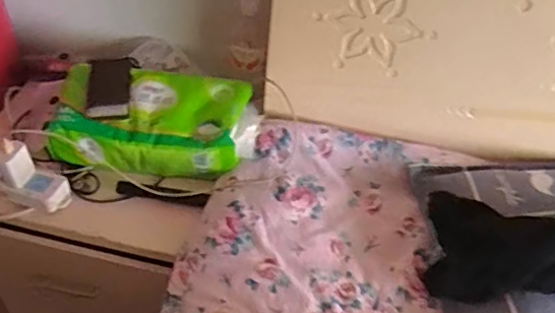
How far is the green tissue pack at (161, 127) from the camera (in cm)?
93.7
